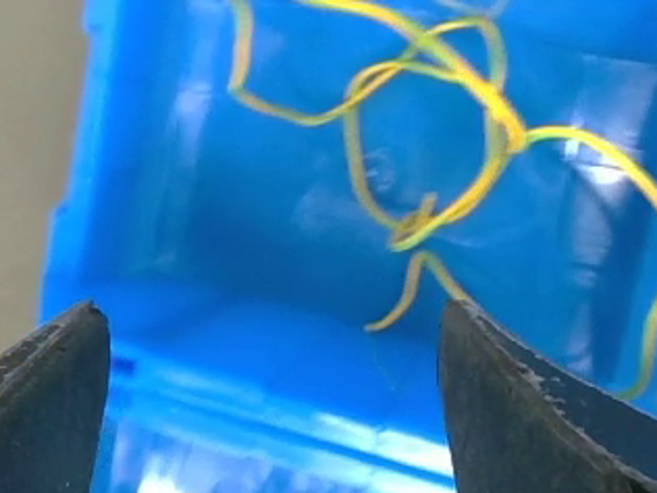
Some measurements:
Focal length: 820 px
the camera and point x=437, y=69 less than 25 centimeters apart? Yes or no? no
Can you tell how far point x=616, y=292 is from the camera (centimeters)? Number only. 32.4
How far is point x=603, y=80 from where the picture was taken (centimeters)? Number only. 31.6
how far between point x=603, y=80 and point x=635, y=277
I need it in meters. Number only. 0.077
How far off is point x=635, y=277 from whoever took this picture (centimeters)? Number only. 32.1
